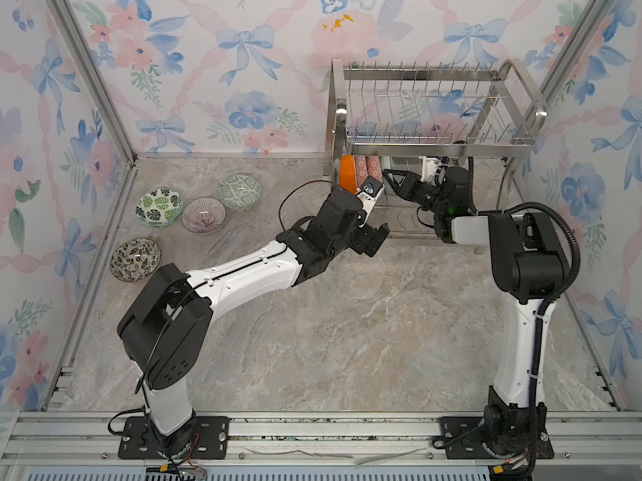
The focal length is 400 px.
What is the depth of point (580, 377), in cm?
83.0
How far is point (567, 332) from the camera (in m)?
0.892
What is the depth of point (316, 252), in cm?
63.5
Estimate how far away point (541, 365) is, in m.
0.635
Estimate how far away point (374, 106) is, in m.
1.140
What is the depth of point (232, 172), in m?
1.194
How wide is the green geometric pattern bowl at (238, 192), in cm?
11.4
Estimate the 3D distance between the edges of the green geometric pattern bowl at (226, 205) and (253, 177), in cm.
10.8
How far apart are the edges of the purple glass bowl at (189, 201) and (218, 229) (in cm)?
10.5
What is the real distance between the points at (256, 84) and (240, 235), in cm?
41.1
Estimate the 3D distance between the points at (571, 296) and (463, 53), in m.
0.668
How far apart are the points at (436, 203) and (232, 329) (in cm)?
54.9
